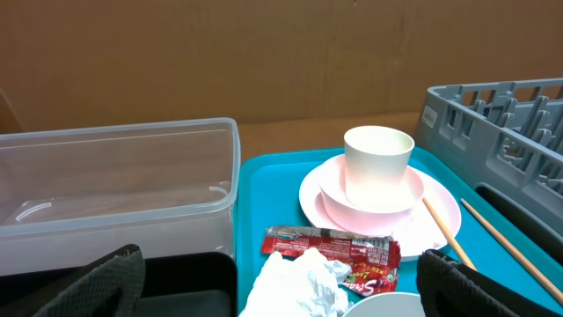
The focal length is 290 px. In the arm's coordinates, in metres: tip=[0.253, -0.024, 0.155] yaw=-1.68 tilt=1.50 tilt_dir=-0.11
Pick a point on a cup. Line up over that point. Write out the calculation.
Cup: at (376, 163)
Spot straight below the gripper: below the image
Offset right in the image ≈ 0.099 m
Offset up in the image ≈ 0.192 m
Image right, in the arm's axes = (cos(yaw), sin(yaw)) = (cos(-1.68), sin(-1.68)) = (-0.109, -0.994)
Image up, in the arm's axes = (-sin(yaw), cos(yaw)) = (0.994, -0.109)
Move = offset right × image right + offset up × image up = 0.099 × (-0.109, -0.994) + 0.192 × (0.994, -0.109) = (0.180, -0.119) m
Target = tip + move = (0.253, -0.024) + (0.180, -0.119) = (0.433, -0.143) m
Distance to move = √(0.180² + (-0.119)²) = 0.216 m
Lined up already (within 0.02 m)? 0.216 ≥ 0.02, so no
